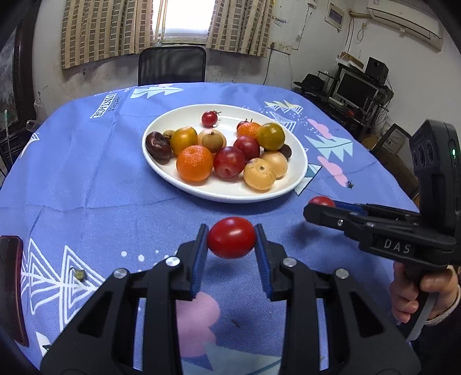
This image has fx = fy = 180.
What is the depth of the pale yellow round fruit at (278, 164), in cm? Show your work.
True size ≈ 4.0 cm
Edges: (268, 151), (285, 173)
Size in the image = √((285 - 268)² + (173 - 151)²) = 28 px
Depth = focal length · true size / size in the image = 180 · 4.0 / 28 = 25.7 cm
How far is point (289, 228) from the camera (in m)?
0.202
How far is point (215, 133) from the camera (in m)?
0.222
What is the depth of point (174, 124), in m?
0.297
